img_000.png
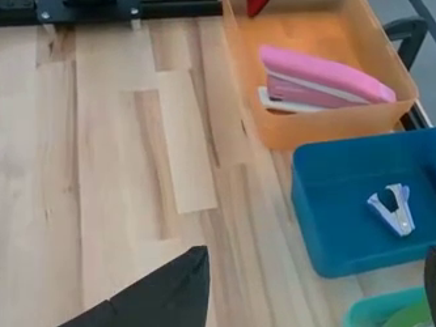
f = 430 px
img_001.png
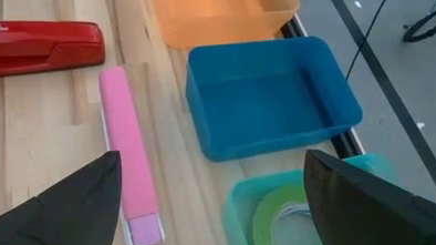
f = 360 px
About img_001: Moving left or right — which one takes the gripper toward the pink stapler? Left.
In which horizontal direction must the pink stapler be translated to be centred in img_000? Left.
